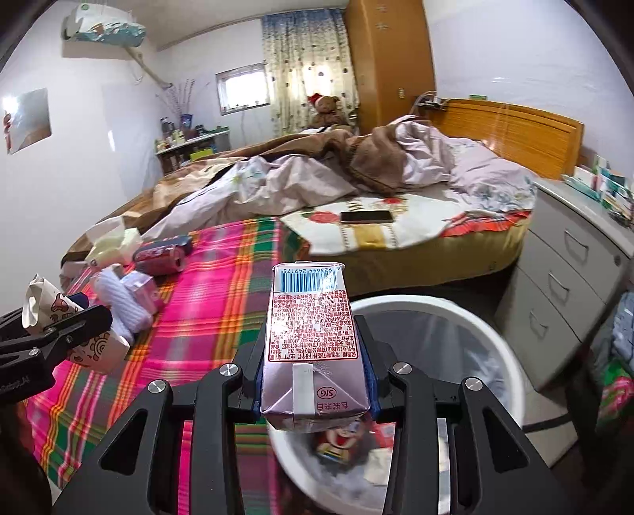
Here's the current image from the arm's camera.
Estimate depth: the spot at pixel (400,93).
149.9cm or so.
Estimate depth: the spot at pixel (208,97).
207.2cm or so.
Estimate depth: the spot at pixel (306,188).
79.5cm or so.
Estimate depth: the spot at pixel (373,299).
27.5cm or so.
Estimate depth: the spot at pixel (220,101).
212.6cm or so.
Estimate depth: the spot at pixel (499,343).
18.7cm or so.
